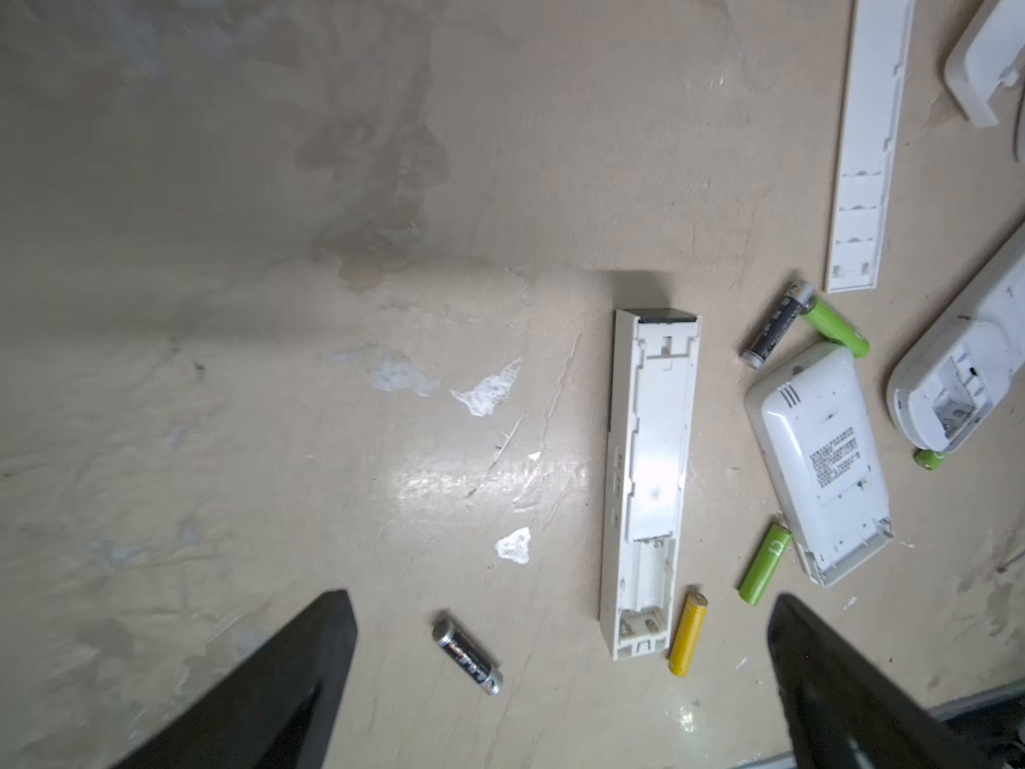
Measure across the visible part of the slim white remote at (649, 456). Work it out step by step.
Physical size: about 15.0 cm
Edge pixels: (638, 657), (658, 309)
Apparent size = sqrt((658 - 638)^2 + (657 - 309)^2) = 349 px
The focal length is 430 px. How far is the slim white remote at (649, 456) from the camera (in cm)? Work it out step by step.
Depth = focal length * physical size / apparent size = 430 * 15.0 / 349 = 18.5 cm
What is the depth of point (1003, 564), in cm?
30.5
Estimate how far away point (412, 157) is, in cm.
14.8
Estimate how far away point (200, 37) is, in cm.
12.6
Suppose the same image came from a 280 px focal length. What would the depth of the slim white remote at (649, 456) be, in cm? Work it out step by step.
Depth = focal length * physical size / apparent size = 280 * 15.0 / 349 = 12.0 cm
